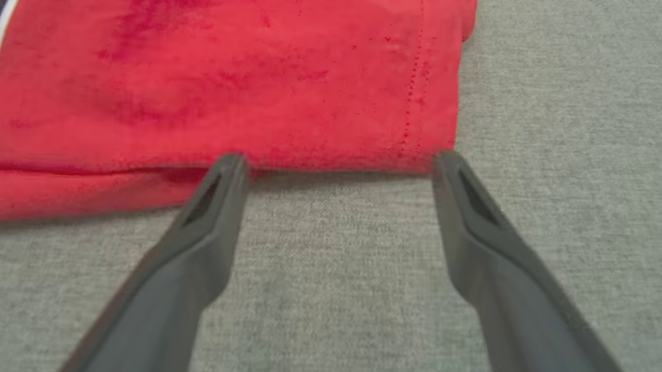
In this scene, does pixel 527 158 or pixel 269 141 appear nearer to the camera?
pixel 269 141

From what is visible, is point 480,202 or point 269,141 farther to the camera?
point 269,141

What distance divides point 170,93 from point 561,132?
0.444 feet

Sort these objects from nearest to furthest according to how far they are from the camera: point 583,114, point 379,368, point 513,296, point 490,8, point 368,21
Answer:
point 513,296
point 379,368
point 368,21
point 583,114
point 490,8

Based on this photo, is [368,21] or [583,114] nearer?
[368,21]

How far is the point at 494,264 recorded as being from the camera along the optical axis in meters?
0.08

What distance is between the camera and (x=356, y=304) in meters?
0.13

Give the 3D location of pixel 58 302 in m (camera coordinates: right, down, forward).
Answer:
(-0.077, 0.033, 0.132)

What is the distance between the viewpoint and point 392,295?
0.14m

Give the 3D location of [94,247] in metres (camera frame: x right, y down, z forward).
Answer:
(-0.071, 0.018, 0.140)

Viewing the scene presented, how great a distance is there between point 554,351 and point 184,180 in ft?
0.35

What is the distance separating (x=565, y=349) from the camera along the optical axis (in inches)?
2.61

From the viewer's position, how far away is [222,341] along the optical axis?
12.9 centimetres

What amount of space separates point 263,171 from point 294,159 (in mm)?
17

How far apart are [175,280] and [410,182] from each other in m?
0.10

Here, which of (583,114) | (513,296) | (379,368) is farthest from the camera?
(583,114)

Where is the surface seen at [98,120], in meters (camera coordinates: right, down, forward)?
(-0.070, -0.020, 0.135)

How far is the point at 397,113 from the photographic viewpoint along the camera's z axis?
0.483ft

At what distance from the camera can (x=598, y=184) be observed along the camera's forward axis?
155 millimetres

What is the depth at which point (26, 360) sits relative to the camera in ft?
0.41

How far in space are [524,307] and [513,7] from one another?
17.8 centimetres

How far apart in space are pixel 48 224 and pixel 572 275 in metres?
0.16

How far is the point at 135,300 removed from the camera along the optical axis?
0.07 m
